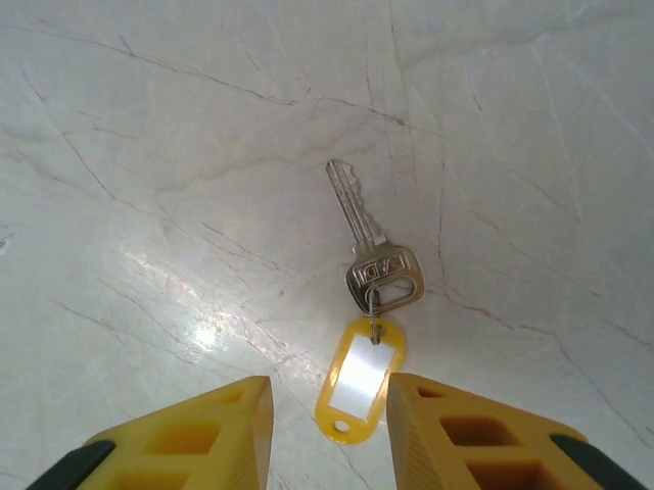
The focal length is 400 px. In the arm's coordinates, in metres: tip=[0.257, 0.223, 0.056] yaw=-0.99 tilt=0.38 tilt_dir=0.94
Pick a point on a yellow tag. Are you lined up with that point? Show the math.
Yellow tag: at (351, 403)
Where the gripper would land: (346, 336)
Gap right in the image ≈ 0.001 m
Gap up in the image ≈ -0.024 m
Image right, in the arm's axes = (cos(yaw), sin(yaw)) = (cos(-0.99), sin(-0.99)) = (0.549, -0.836)
Image up, in the arm's axes = (-sin(yaw), cos(yaw)) = (0.836, 0.549)
Move = gap right × image right + gap up × image up = 0.001 × (0.549, -0.836) + (-0.024) × (0.836, 0.549) = (-0.020, -0.014) m
New position = tip + move = (0.257, 0.223) + (-0.020, -0.014) = (0.237, 0.209) m
Length of the move = √((-0.020)² + (-0.014)²) = 0.024 m
Lined up (within 0.02 m)? 0.024 ≥ 0.02, so no
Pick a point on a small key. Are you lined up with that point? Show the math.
Small key: at (382, 262)
Where the gripper would land: (346, 336)
Gap right in the image ≈ 0.012 m
Gap up in the image ≈ 0.026 m
Image right, in the arm's axes = (cos(yaw), sin(yaw)) = (cos(-0.99), sin(-0.99)) = (0.549, -0.836)
Image up, in the arm's axes = (-sin(yaw), cos(yaw)) = (0.836, 0.549)
Move = gap right × image right + gap up × image up = 0.012 × (0.549, -0.836) + 0.026 × (0.836, 0.549) = (0.028, 0.004) m
New position = tip + move = (0.257, 0.223) + (0.028, 0.004) = (0.285, 0.227) m
Length of the move = √(0.028² + 0.004²) = 0.028 m
Lined up (within 0.02 m)? 0.028 ≥ 0.02, so no
